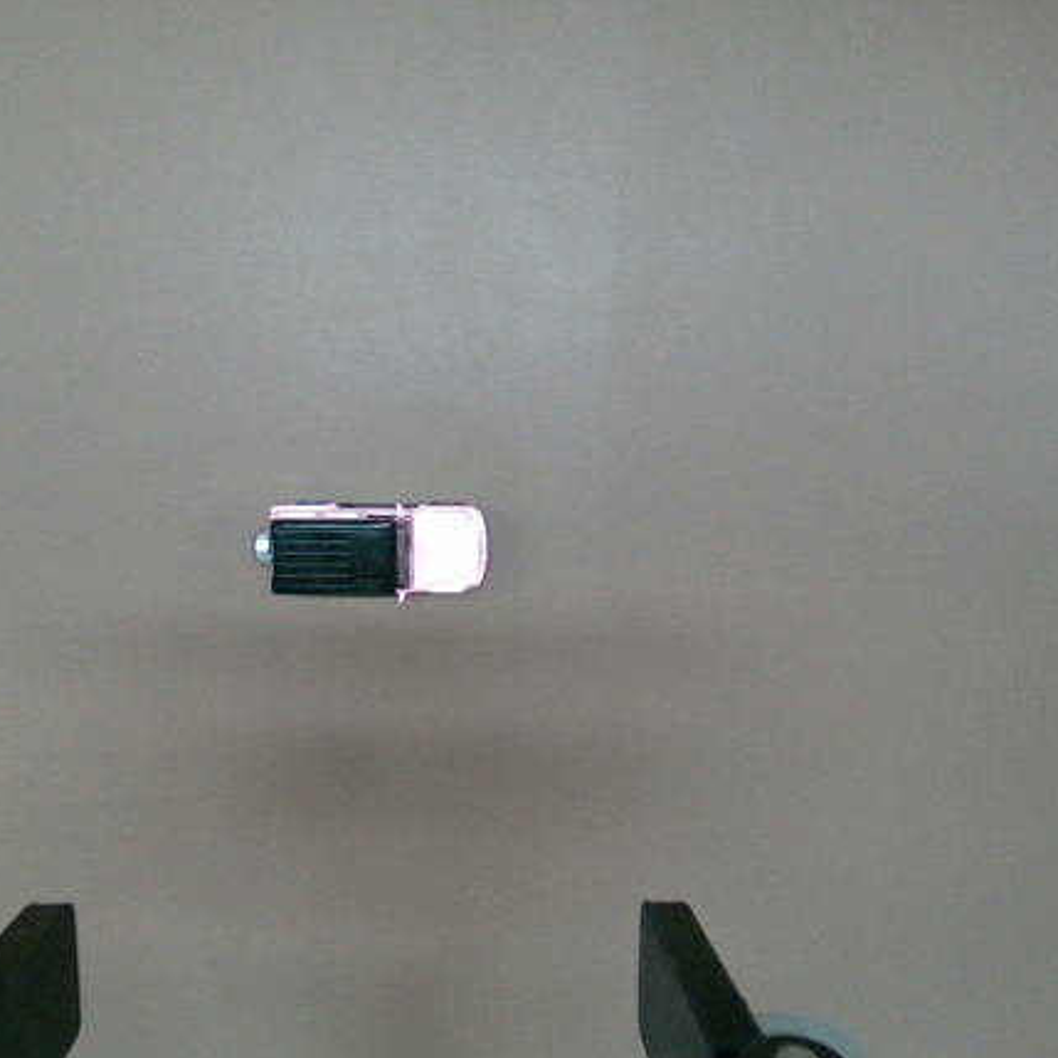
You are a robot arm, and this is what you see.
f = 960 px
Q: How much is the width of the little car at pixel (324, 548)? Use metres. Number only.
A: 0.053
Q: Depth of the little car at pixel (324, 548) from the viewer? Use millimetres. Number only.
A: 531
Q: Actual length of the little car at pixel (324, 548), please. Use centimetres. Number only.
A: 13.2
